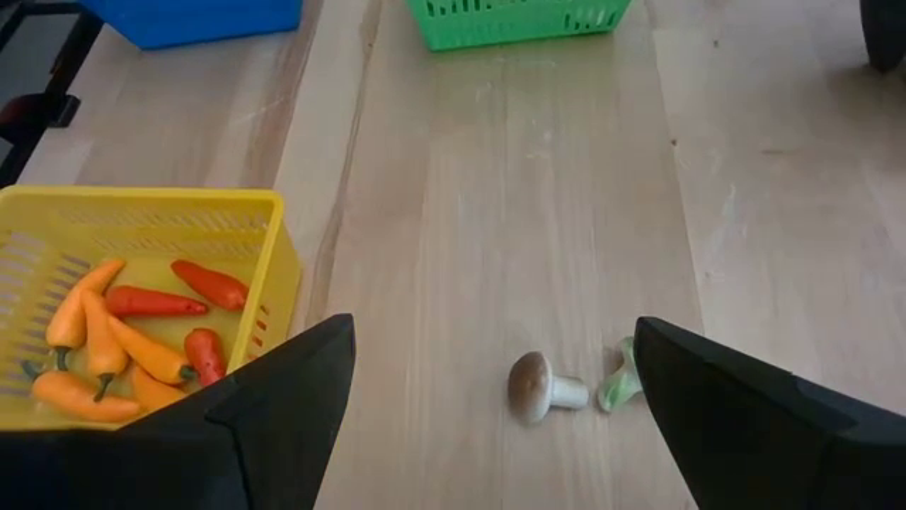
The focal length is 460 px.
**the fingertips are the origin. camera axes are x forward, y left, z up. where is the mushroom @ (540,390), in centimeters?**
[7.8, -2.4, -3.6]

